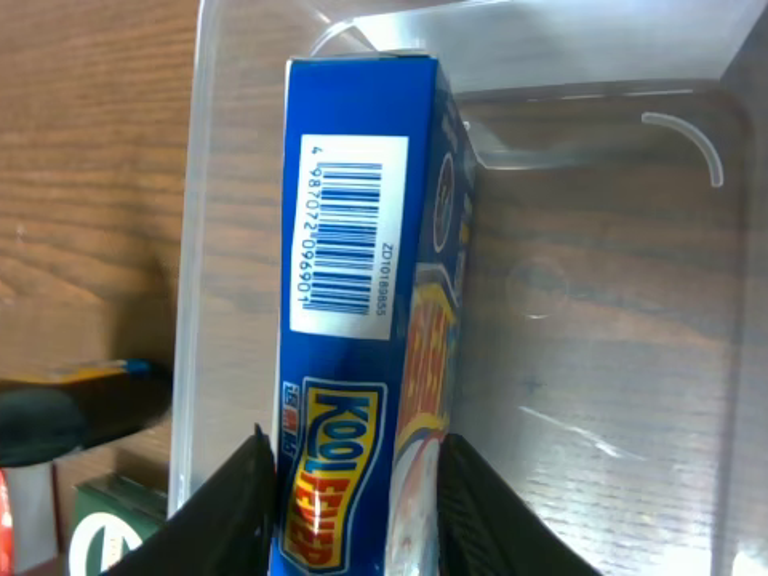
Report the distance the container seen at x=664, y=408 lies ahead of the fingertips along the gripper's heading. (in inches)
Approx. 2.3 in
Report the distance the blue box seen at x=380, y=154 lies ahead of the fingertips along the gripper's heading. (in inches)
Approx. 0.4 in
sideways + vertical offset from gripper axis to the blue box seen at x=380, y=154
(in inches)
Right by 0.2 in and up by 2.2 in
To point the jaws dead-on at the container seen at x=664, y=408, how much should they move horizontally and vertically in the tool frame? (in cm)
Right by 9.6 cm and down by 3.1 cm
